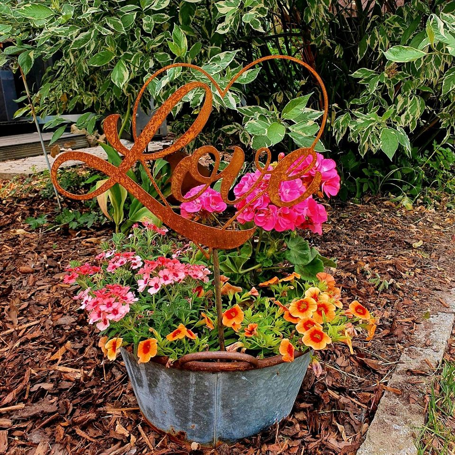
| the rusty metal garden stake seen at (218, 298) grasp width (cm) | 0.9 |
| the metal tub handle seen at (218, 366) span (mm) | 116 |
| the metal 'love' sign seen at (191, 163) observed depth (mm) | 956 |
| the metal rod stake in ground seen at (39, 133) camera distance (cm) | 191.0 |
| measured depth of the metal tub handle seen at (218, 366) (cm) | 97.8 |
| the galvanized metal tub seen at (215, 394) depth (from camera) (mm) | 1025 |
